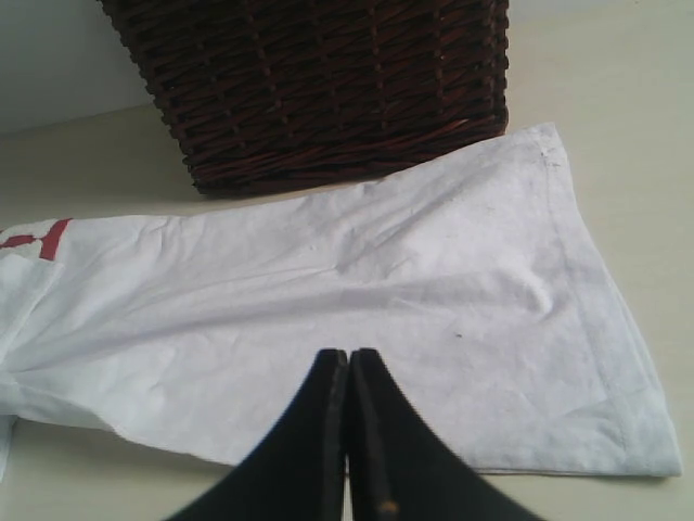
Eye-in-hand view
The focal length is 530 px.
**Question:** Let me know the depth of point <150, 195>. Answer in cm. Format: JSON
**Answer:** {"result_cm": 52.4}

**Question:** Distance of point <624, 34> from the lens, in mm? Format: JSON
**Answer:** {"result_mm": 554}

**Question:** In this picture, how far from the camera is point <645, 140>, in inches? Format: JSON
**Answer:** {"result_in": 16.4}

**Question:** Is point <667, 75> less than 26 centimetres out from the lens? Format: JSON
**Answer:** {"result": false}

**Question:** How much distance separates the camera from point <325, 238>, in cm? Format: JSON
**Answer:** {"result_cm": 40.6}

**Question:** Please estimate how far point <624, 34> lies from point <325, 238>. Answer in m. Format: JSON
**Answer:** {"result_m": 0.395}

